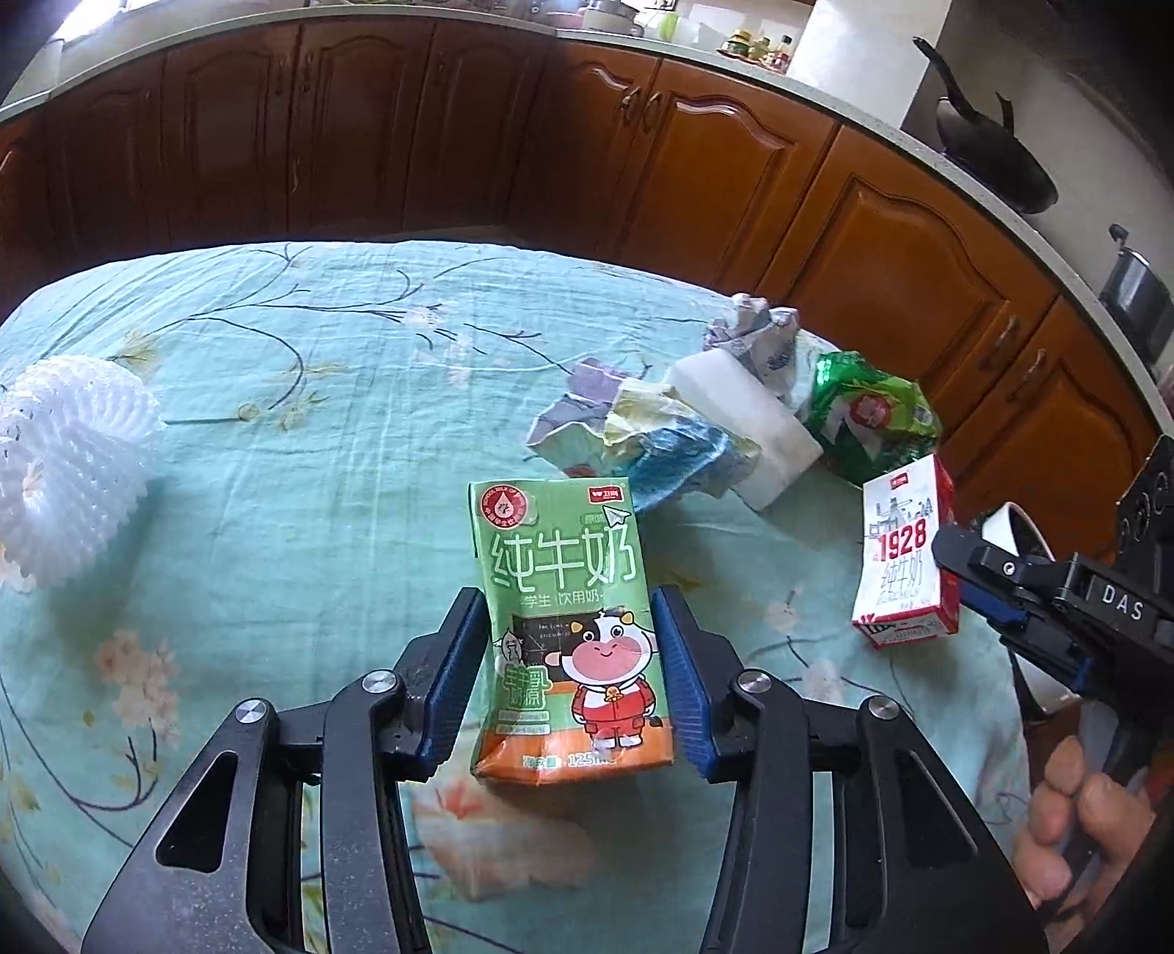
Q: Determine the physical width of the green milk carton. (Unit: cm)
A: The width of the green milk carton is 4.0 cm.
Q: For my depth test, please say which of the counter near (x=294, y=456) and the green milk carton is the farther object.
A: Of the counter and the green milk carton, the one farther from the camera is the counter.
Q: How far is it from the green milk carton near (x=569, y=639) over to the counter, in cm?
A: Taking depth into account, the green milk carton and the counter are 12.4 cm apart.
